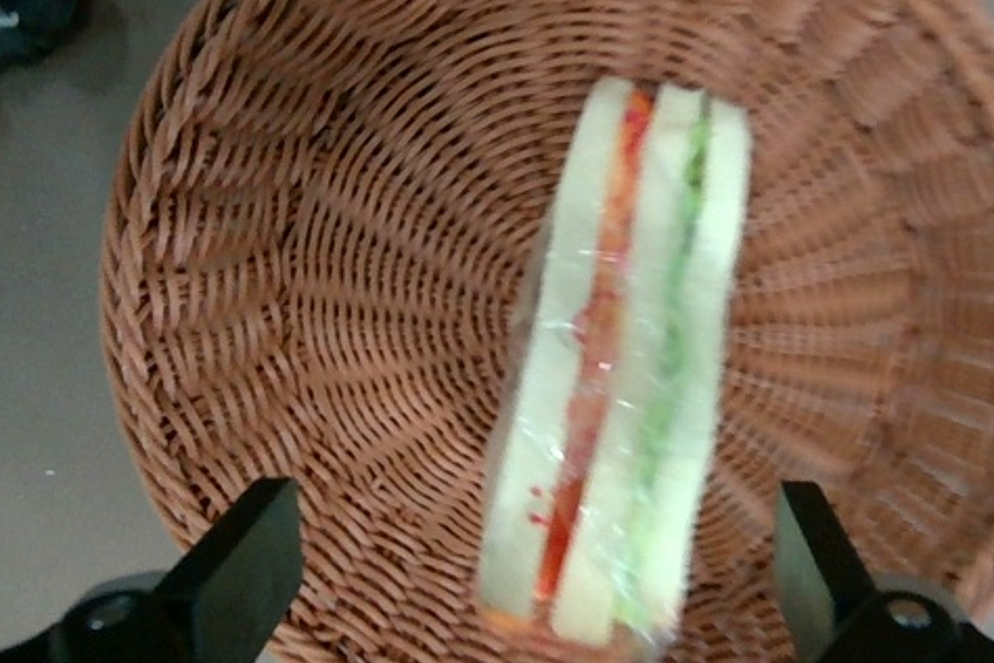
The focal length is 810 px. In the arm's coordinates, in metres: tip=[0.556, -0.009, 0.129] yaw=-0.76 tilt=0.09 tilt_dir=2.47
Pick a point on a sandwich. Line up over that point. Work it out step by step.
Sandwich: pixel (622, 392)
Spot straight below the gripper: (565, 428)
Error right in the image ≈ 0.014 m
Error up in the image ≈ 0.007 m
Image right, in the arm's axes = (cos(yaw), sin(yaw)) = (cos(-0.76), sin(-0.76)) = (0.725, -0.689)
Image up, in the arm's axes = (-sin(yaw), cos(yaw)) = (0.689, 0.725)
Move = error right · image right + error up · image up = 0.014 · (0.725, -0.689) + 0.007 · (0.689, 0.725) = (0.015, -0.005) m
Goal = tip + move = (0.556, -0.009) + (0.015, -0.005) = (0.571, -0.014) m
Length of the move = √(0.015² + (-0.005)²) = 0.016 m
Lined up already (within 0.02 m)? 0.016 < 0.02, so yes
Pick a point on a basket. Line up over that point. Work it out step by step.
Basket: pixel (304, 139)
Spot straight below the gripper: (565, 428)
Error right in the image ≈ -0.097 m
Error up in the image ≈ 0.065 m
Image right, in the arm's axes = (cos(yaw), sin(yaw)) = (cos(-0.76), sin(-0.76)) = (0.725, -0.689)
Image up, in the arm's axes = (-sin(yaw), cos(yaw)) = (0.689, 0.725)
Move = error right · image right + error up · image up = -0.097 · (0.725, -0.689) + 0.065 · (0.689, 0.725) = (-0.026, 0.114) m
Goal = tip + move = (0.556, -0.009) + (-0.026, 0.114) = (0.530, 0.105) m
Length of the move = √((-0.026)² + 0.114²) = 0.117 m
Lined up already (within 0.02 m)? 0.117 ≥ 0.02, so no
